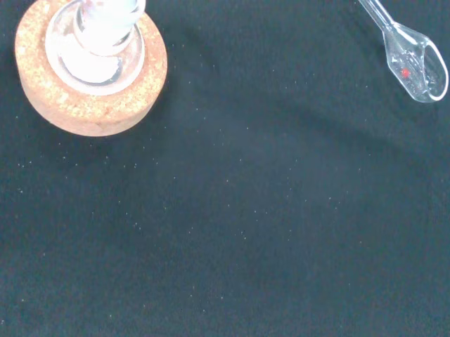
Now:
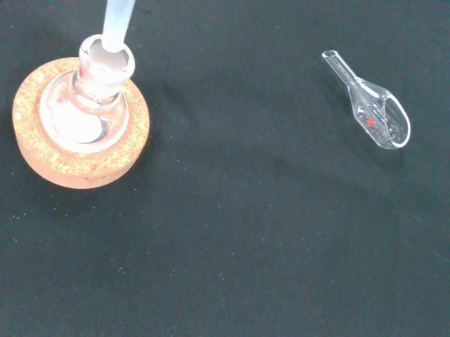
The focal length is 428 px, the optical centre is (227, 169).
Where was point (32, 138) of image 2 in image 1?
[38, 76]
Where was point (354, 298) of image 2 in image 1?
[382, 260]
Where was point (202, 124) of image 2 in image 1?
[224, 69]
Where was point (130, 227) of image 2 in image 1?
[146, 179]
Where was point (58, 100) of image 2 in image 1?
[65, 35]
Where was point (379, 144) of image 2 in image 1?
[413, 98]
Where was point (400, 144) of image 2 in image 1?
[437, 97]
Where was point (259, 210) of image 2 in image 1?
[283, 165]
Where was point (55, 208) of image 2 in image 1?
[63, 157]
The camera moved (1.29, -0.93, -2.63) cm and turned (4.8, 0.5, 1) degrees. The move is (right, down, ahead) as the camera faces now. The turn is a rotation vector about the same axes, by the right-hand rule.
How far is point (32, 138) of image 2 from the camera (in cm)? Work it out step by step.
In image 1: (38, 76)
Lens distortion: small
With the camera's turn undone = (38, 76) rotated by (-4.8, -0.5, -1) degrees = (35, 116)
Shift in y = 116 - 138 = -22 px
Pixels from centre = 116 - 169 = -53 px
Depth = (focal length × move down - pixels from centre × move ahead) / shift = (428 × (-0.93) - (-53) × (-2.63)) / (-22) = (-398.04 - 139.39) / (-22) = -537.43 / (-22) = 24.4 cm
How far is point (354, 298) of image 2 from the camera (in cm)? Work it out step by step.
In image 1: (382, 260)
Lens distortion: small
With the camera's turn undone = (382, 260) rotated by (-4.8, -0.5, -1) degrees = (383, 295)
Shift in x = 383 - 354 = 29 px
Pixels from centre = 383 - 227 = 156 px
Depth = (focal length × move right - pixels from centre × move ahead) / shift = (428 × 1.29 - 156 × (-2.63)) / 29 = (552.12 - (-410.28)) / 29 = 962.4 / 29 = 33.2 cm
